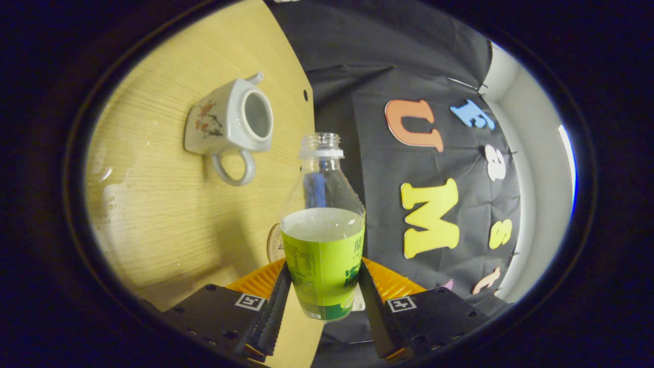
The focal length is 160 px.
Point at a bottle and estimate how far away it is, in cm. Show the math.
Location: (323, 212)
Edges: (280, 223), (364, 230)
Size in the image = sqrt((364 - 280)^2 + (230 - 223)^2) = 84 px
True size ≈ 5.5 cm
Depth = focal length * true size / size in the image = 160 * 5.5 / 84 = 10.5 cm
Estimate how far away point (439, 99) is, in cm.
73.8
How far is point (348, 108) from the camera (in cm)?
72.3
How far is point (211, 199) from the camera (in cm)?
14.6
